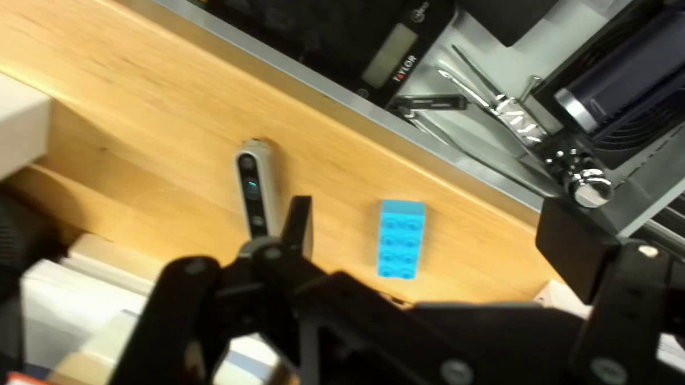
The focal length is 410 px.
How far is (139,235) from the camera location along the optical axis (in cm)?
40.6

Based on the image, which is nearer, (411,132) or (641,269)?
(641,269)

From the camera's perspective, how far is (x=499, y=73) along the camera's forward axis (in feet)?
1.369

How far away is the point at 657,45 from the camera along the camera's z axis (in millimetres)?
344

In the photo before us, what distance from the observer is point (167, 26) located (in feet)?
1.009

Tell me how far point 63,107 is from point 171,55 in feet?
0.372

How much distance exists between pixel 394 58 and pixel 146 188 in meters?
0.262

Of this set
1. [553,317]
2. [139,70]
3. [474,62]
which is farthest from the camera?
[474,62]

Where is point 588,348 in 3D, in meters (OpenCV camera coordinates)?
(0.045, 0.029, 0.075)

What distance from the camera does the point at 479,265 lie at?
35.6 centimetres

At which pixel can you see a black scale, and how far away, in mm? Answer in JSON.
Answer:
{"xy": [350, 38], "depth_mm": 403}

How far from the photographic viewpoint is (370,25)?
394 mm

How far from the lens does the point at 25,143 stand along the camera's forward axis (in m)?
0.342

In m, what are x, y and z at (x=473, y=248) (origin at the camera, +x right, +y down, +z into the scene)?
(0.110, 0.047, 0.347)

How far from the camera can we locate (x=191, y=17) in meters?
0.340

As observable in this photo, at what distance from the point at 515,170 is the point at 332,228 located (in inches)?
9.37

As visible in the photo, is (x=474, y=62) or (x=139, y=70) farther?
(x=474, y=62)

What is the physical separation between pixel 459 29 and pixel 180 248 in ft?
1.133
